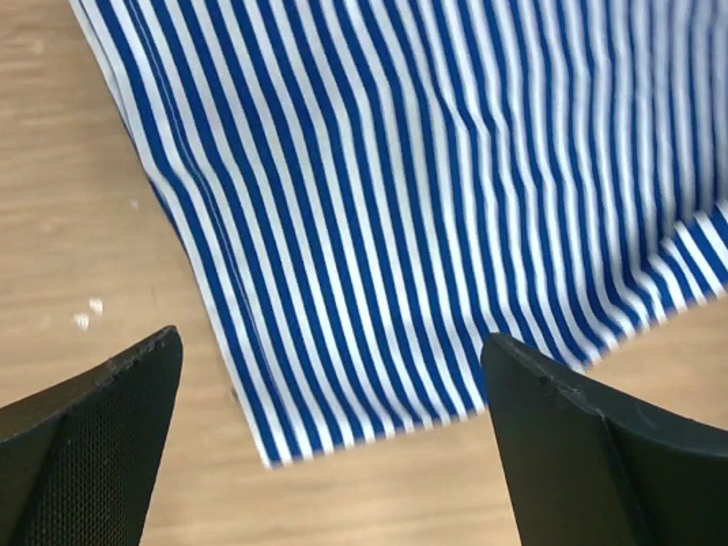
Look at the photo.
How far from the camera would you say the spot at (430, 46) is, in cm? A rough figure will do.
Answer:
22cm.
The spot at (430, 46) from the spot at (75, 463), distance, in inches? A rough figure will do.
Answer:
8in.
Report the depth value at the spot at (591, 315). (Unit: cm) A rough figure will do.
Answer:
26cm.
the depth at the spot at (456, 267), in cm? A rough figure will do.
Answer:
25cm.
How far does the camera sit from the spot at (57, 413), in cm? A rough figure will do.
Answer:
8cm.
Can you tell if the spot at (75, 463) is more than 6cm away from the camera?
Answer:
Yep.
